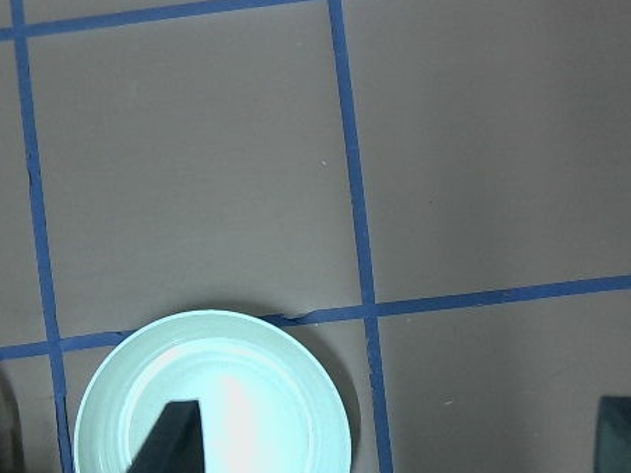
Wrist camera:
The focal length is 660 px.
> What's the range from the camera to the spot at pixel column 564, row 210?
roughly 0.468 meters
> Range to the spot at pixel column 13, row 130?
roughly 0.508 meters
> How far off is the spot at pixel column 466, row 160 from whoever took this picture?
roughly 0.476 meters
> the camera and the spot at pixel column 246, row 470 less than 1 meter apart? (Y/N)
Y
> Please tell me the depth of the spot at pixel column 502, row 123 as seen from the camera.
roughly 0.474 meters
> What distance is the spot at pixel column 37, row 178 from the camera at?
roughly 0.505 meters
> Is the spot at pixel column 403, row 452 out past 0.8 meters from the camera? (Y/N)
N
